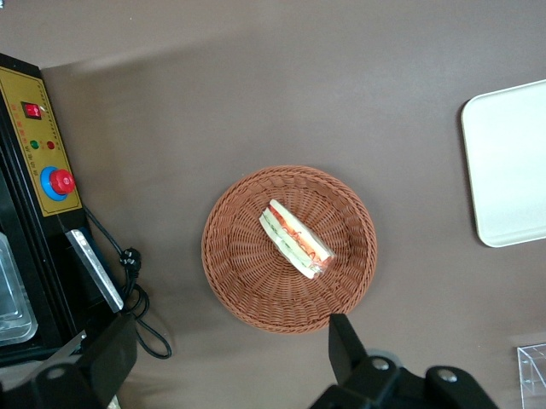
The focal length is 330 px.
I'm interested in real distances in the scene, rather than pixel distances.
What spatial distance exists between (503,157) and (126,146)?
0.66 m

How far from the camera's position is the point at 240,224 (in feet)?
1.93

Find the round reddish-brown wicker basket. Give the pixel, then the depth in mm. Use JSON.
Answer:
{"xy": [246, 273], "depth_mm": 606}

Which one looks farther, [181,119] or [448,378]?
[181,119]

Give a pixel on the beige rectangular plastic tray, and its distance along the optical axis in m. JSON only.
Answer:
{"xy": [512, 170], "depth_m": 0.564}

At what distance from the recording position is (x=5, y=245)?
49.1cm

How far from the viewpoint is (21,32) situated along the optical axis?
577mm

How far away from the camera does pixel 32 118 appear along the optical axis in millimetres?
523

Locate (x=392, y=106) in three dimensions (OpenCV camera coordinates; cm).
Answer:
(20.0, -17.4, 56.2)

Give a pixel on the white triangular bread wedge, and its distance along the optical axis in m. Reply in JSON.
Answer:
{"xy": [295, 238], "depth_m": 0.505}

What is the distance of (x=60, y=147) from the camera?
577mm

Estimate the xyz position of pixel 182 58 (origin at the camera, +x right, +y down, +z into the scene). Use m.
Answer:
(-0.160, -0.261, 0.569)

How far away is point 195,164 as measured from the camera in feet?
1.96

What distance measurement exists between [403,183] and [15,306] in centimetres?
66.1

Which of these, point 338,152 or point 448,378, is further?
point 338,152

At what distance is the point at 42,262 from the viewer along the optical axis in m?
0.49

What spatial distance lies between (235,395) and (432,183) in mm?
558

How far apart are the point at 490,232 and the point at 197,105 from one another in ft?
1.85

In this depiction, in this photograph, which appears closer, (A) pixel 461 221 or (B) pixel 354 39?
(B) pixel 354 39

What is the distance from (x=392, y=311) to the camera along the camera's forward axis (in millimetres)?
617
